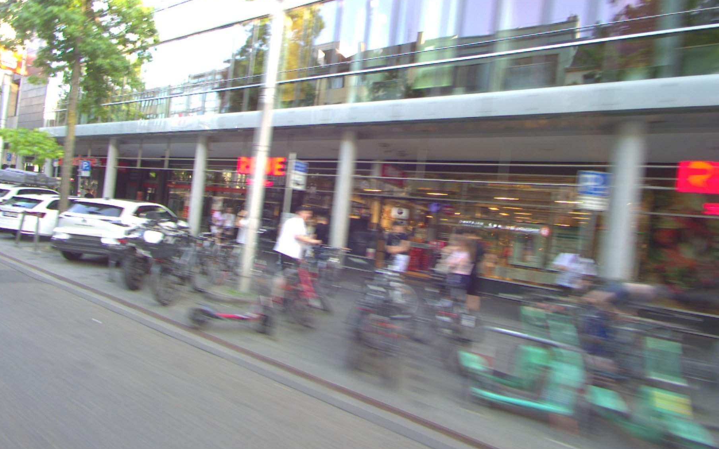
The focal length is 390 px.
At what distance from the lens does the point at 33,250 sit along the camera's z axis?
10842 mm

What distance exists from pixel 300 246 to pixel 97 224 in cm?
511

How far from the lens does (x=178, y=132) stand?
14.3 metres

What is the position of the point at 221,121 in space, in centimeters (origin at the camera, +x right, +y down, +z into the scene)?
(-454, -327, 1296)

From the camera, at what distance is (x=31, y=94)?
2184 centimetres

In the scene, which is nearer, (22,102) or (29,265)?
(29,265)

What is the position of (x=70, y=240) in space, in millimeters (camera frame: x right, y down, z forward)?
(-6541, 356, 8797)

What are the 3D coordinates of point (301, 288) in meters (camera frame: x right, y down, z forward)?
(-1.01, 1.07, 6.78)

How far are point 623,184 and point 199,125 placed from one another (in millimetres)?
12387

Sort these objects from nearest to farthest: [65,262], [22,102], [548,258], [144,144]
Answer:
[65,262]
[548,258]
[144,144]
[22,102]

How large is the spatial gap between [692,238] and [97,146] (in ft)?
77.1

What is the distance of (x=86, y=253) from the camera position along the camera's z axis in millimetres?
8830

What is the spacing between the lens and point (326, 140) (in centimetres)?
1189

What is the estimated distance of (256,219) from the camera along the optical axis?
7.67m

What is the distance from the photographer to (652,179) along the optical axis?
9691mm

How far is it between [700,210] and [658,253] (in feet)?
4.12

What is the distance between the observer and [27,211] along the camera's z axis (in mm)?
11562

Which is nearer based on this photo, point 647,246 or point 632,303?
point 632,303

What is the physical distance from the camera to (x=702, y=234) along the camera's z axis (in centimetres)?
913

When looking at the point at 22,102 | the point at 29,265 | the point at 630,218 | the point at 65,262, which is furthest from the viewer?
the point at 22,102

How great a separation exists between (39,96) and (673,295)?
28.7m

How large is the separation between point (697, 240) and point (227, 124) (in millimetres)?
13142
